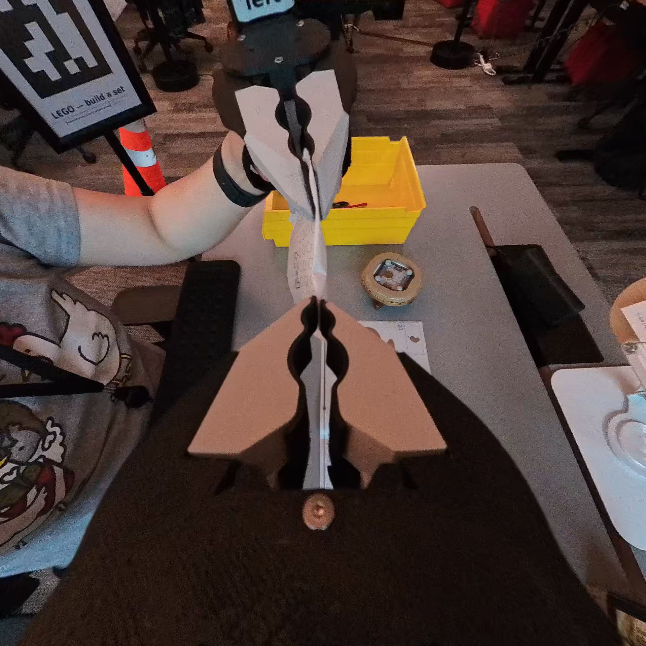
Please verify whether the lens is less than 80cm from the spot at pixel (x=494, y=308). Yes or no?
yes
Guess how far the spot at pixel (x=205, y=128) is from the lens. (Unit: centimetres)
200.9cm or so.
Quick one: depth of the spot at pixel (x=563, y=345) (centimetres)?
Roughly 45.6cm.
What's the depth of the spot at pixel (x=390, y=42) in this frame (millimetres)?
2701mm, roughly.
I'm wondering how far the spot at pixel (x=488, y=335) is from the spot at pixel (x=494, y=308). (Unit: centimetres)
Around 6.0cm, point to point.
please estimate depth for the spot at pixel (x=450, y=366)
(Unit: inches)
17.3in, roughly.
